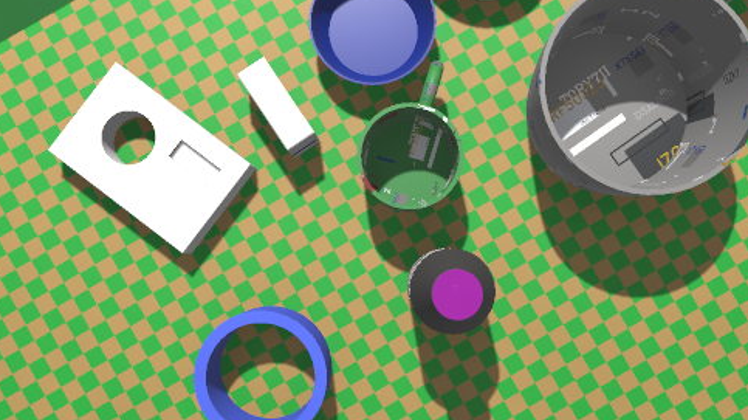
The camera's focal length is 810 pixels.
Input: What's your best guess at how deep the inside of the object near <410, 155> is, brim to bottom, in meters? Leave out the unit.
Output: 0.059
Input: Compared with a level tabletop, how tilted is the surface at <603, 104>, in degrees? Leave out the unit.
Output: 0
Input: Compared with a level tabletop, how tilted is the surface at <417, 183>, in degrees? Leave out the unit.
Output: 0
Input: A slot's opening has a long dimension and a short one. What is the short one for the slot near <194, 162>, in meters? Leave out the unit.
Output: 0.016
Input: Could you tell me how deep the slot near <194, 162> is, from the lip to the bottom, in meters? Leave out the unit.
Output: 0.005
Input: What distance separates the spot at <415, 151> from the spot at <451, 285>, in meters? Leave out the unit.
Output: 0.157
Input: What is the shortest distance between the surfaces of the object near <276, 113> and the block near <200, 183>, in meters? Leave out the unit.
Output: 0.029
